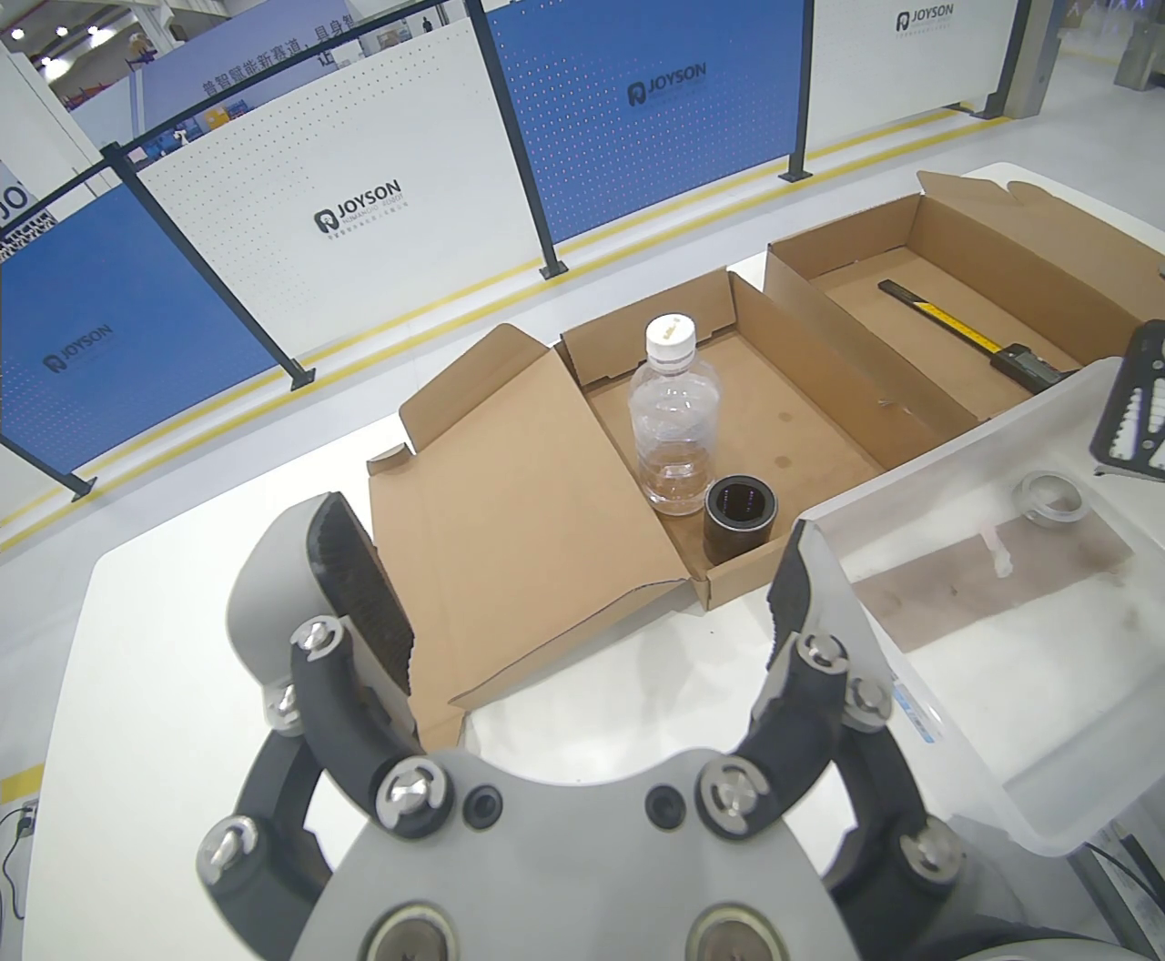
[request] For my lab report, what is the width of the bottle (mm)? Format: JSON
[reply] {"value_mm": 65}
[request] how far is it the bottle near (673, 436) to the caliper near (976, 333)
In mm, please. Format: JSON
[reply] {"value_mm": 388}
[request] What's the depth to the bottle (mm)? Format: JSON
[reply] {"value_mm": 313}
